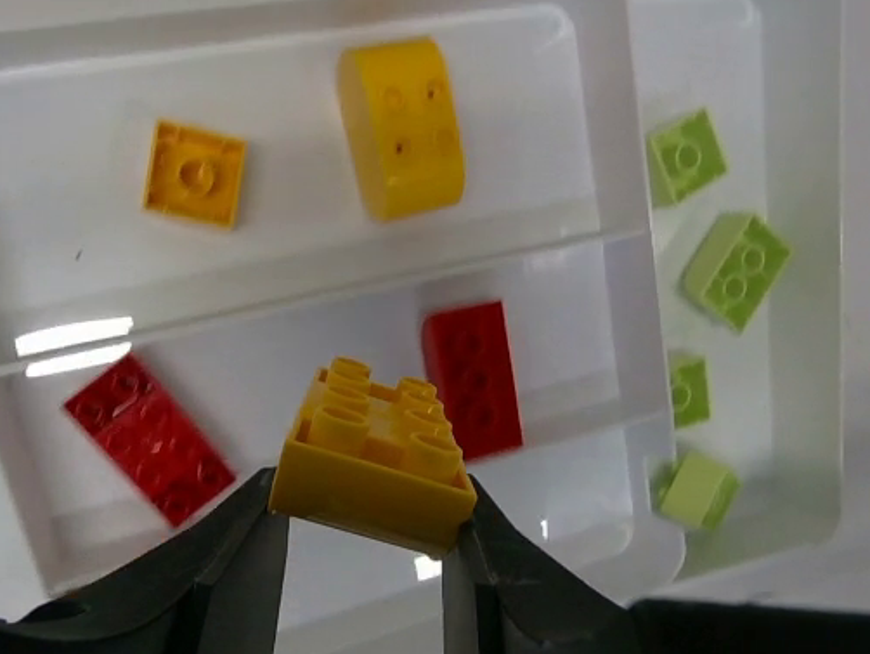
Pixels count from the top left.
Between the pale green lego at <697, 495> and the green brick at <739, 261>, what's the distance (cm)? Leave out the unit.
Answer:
11.1
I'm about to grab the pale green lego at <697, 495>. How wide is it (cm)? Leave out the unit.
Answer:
3.8
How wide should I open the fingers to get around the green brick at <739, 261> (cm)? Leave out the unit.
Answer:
3.9
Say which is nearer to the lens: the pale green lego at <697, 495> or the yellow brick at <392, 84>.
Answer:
yellow brick
